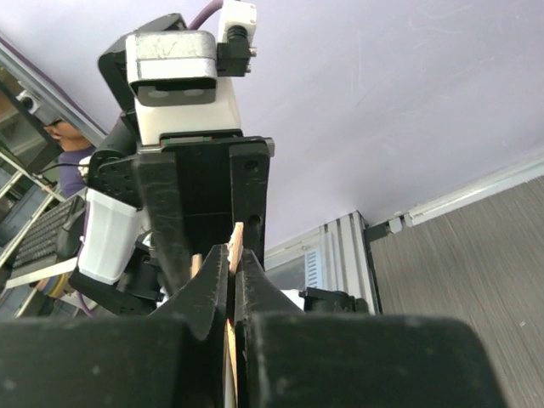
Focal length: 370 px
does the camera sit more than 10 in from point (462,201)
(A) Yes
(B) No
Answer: A
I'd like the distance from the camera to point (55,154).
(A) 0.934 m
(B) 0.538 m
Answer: B
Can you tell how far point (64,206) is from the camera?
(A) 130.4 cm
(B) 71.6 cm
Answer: B
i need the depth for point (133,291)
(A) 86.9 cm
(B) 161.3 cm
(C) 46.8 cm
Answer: C
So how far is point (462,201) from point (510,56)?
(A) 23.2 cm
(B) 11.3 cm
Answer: A
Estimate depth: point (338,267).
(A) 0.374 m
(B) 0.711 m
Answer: B
